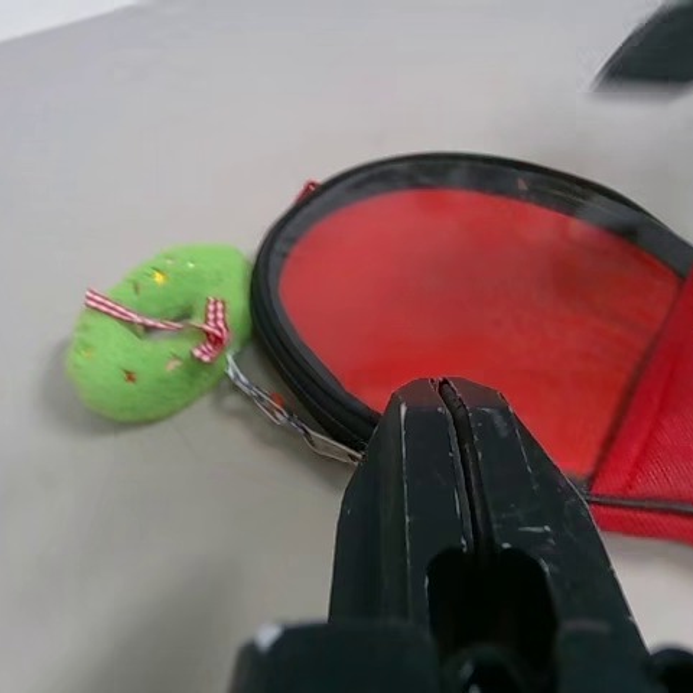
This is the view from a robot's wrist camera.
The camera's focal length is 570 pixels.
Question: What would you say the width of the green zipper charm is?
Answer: 0.065 m.

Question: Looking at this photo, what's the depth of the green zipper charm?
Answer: 0.182 m.

